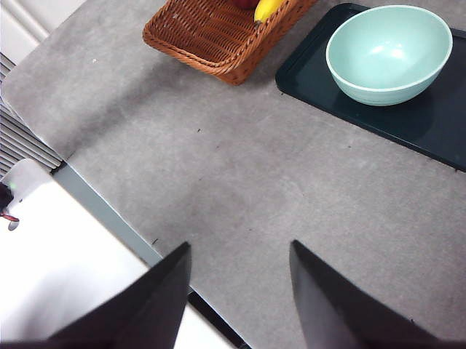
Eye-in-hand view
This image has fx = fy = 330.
Q1. Which side edge of the image, right or left, would the dark tray at <427, 123> reach first if pushed sideways along the shortest route out?
A1. right

Q2. If this photo were placed immediately to the right of another photo, would the teal bowl at <390, 50> be closer to the join than to this photo's outer edge?
A2. no

Q3. With the gripper at the image centre, which of its sides is more likely to bump the dark tray at <427, 123>, left or right?
A3. right

